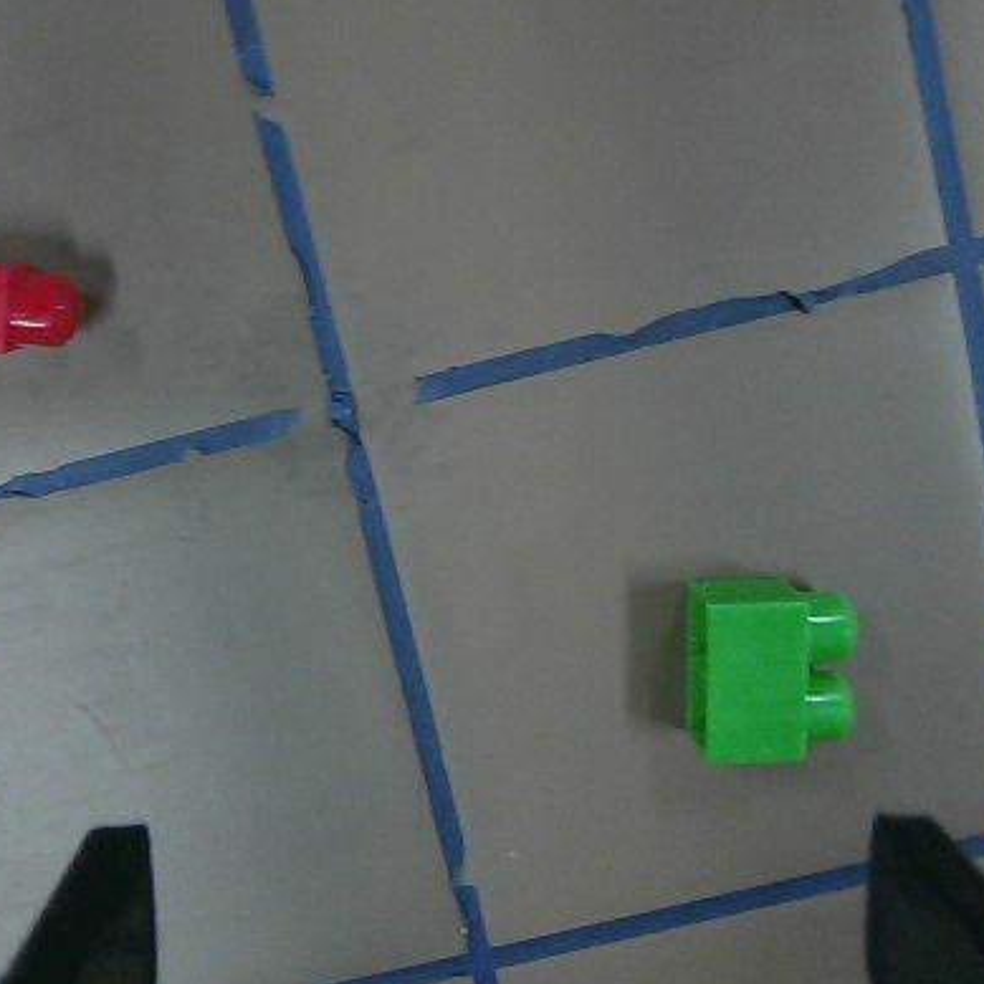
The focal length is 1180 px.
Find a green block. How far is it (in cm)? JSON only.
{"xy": [762, 633], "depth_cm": 43.2}
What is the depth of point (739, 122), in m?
0.432
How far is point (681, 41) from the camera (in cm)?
42.7
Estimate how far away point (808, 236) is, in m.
0.439
